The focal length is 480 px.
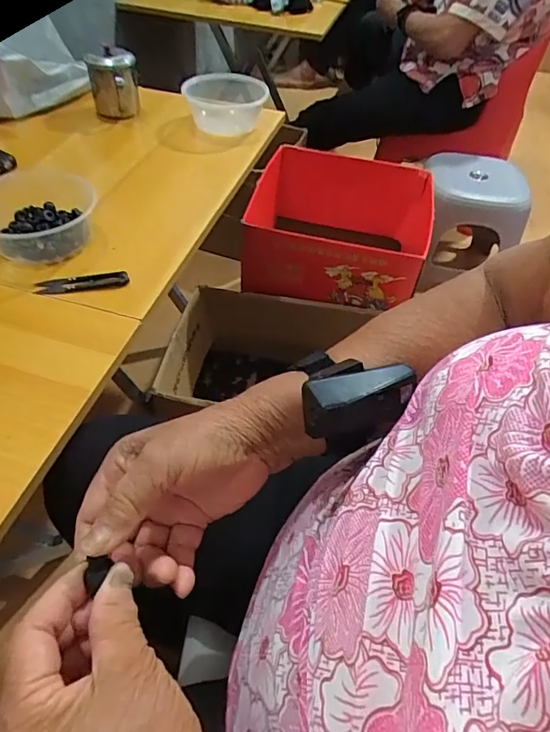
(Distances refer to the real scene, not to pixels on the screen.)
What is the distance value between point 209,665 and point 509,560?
344mm

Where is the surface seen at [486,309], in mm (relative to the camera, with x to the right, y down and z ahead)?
(140, -37, 313)

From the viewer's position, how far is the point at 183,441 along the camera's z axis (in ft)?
0.872

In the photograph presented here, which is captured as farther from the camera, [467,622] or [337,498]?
[337,498]

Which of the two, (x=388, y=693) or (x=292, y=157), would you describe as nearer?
(x=388, y=693)

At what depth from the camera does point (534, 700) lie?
0.431ft

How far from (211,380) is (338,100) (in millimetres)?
903

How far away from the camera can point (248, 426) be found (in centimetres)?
28.4

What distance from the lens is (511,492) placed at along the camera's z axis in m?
0.171

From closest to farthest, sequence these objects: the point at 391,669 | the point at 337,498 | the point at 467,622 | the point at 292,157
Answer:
the point at 467,622
the point at 391,669
the point at 337,498
the point at 292,157

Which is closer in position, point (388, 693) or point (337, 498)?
point (388, 693)

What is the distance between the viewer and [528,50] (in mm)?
1240

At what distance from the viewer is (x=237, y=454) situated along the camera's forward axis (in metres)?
0.279

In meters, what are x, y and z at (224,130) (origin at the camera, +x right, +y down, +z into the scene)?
(-0.088, -0.409, 0.826)

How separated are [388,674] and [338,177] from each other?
1.101 m

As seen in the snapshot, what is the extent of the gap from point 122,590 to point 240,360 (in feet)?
2.866

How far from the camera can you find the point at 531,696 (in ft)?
0.433

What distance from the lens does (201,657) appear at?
1.372 feet

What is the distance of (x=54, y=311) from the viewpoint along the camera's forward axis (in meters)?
0.513

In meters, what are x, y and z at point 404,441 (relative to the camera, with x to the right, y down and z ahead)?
(0.065, 0.038, 0.240)

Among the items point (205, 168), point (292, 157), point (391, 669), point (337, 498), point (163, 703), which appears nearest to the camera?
point (391, 669)

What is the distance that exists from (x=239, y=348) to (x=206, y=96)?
1.663ft

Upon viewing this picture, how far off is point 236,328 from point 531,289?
2.606ft
